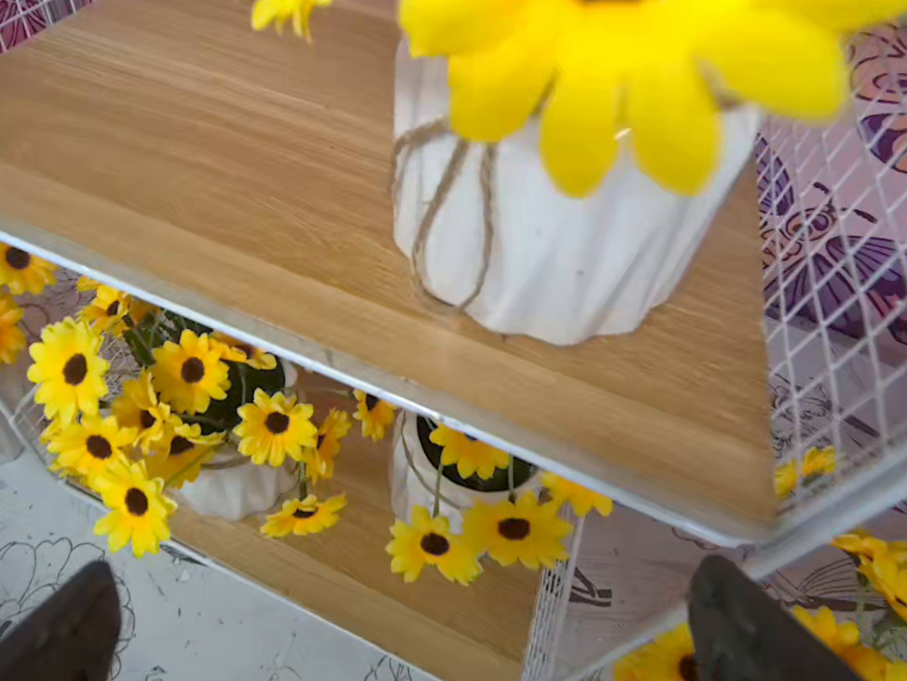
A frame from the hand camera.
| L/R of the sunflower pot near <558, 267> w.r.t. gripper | Right. |
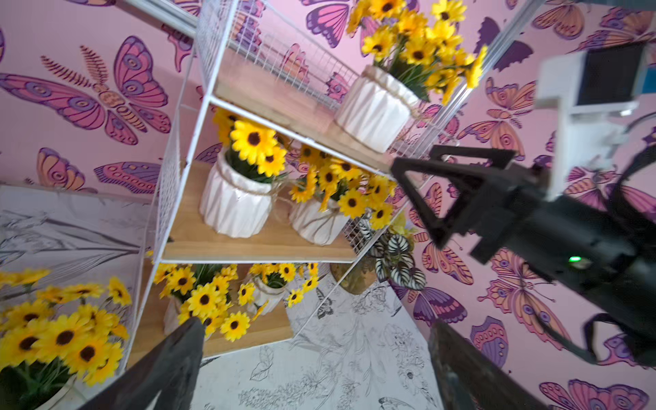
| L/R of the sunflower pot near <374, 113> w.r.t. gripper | Right. |
